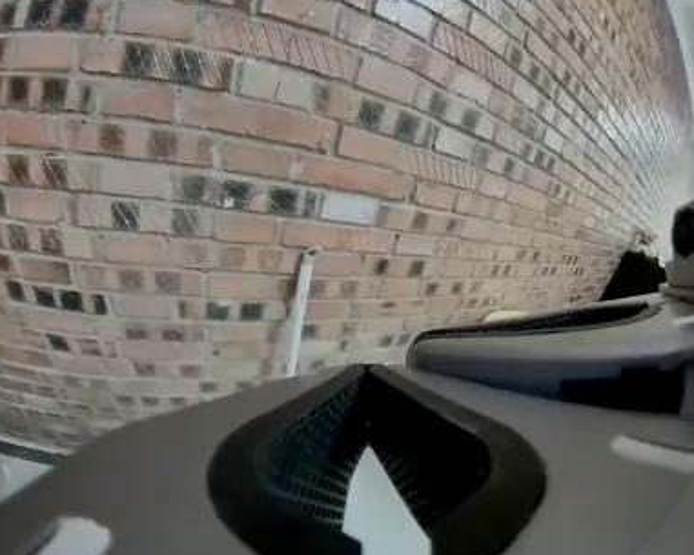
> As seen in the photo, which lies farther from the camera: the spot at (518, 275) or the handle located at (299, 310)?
the spot at (518, 275)
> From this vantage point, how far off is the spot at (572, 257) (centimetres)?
approximately 101.8 centimetres
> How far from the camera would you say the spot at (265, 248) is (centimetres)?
approximately 48.8 centimetres
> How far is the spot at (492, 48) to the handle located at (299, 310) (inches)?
approximately 27.0 inches
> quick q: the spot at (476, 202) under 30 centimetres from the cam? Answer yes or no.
no
